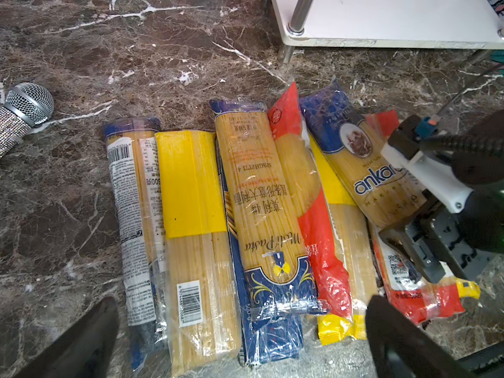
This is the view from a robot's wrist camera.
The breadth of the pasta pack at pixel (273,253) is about 7.4 cm.
